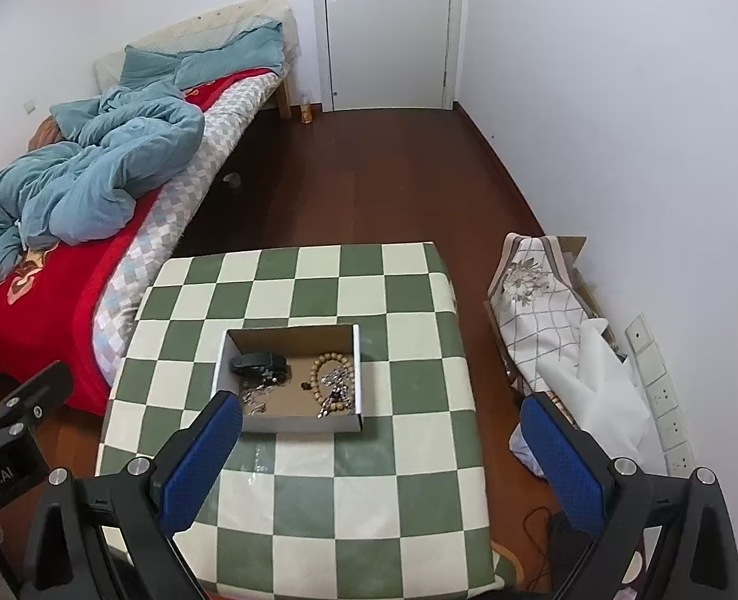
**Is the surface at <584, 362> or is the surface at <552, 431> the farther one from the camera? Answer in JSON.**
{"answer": "surface at <584, 362>"}

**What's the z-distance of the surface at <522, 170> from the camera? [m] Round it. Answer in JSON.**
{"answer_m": 1.3}

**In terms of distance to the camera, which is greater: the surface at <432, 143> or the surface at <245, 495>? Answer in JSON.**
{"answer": "surface at <432, 143>"}

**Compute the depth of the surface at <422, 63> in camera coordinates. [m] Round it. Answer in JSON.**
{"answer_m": 1.9}

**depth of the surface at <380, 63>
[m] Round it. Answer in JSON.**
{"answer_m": 1.9}

